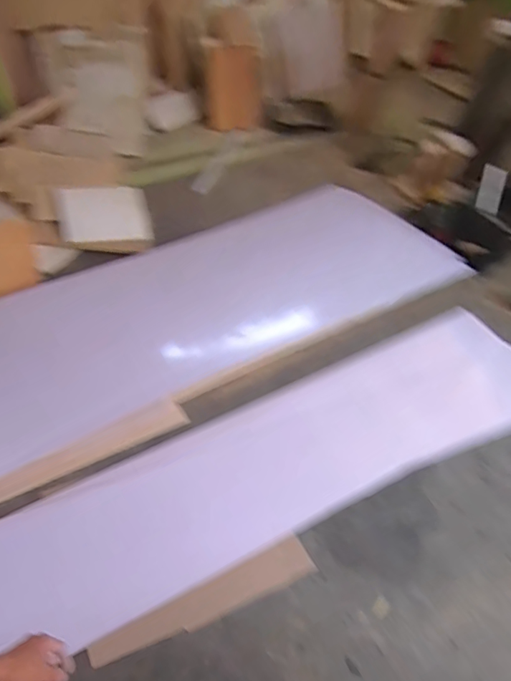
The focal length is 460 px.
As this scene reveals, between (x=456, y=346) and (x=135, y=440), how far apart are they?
1466 mm

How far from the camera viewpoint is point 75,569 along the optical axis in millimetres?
1243

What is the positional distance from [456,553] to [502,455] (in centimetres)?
42.4

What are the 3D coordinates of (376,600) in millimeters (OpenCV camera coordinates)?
(386, 829, 1391)

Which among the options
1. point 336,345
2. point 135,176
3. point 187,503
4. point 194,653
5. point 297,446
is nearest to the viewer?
point 194,653

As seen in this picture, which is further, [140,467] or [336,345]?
[336,345]

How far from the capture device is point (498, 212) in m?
2.579

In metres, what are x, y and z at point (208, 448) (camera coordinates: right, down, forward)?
(-0.169, 0.392, 1.586)

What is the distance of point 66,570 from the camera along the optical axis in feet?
4.057

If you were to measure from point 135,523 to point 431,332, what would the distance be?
153.5 cm

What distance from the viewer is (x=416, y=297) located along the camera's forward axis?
90.51 inches

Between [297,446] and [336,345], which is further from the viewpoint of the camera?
[336,345]

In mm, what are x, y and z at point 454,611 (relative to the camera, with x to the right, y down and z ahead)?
(631, 872, 1427)

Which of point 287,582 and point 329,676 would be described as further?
point 287,582

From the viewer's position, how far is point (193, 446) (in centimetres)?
158.1

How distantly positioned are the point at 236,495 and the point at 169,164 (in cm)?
189.8

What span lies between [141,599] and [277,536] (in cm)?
47.7

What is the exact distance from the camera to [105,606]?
1186 millimetres

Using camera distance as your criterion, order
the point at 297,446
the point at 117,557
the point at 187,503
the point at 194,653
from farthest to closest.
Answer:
the point at 297,446, the point at 187,503, the point at 117,557, the point at 194,653

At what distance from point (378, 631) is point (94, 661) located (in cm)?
83.4

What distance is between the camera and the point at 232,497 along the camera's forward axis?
1489mm

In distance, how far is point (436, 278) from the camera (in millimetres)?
2655

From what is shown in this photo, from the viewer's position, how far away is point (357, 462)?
169.1 centimetres
